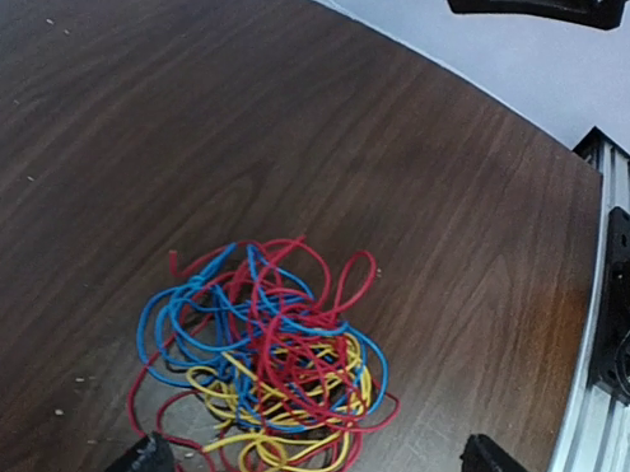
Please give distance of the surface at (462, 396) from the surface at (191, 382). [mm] About 162 millimetres
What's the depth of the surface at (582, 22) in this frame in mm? About 146 millimetres
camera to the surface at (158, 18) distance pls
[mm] About 371 millimetres
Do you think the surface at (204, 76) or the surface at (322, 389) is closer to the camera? The surface at (322, 389)
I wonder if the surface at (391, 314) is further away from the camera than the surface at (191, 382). Yes
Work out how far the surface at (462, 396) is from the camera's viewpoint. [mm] About 243 millimetres
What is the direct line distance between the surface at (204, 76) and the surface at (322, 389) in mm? About 268 millimetres
